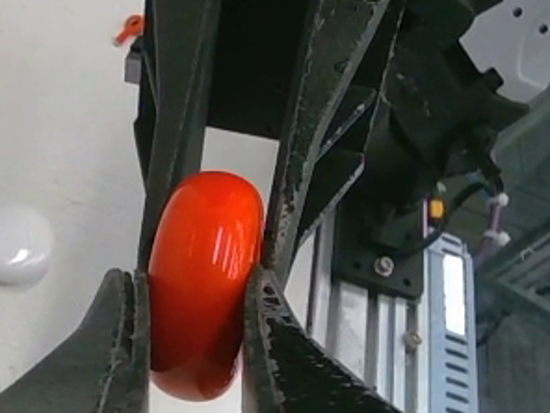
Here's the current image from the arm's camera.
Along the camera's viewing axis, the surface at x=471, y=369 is 531 mm out.
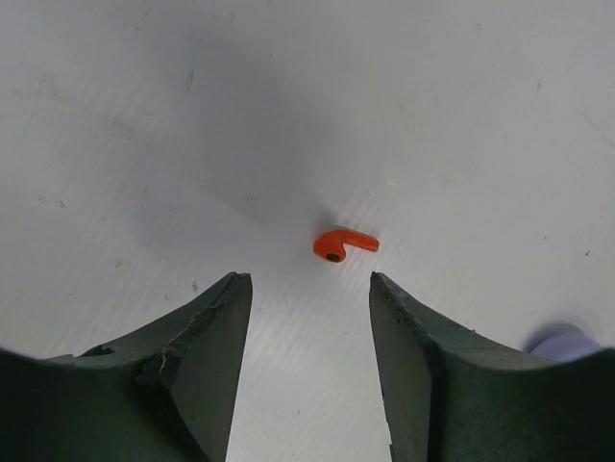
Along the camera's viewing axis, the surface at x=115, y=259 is 166 mm out.
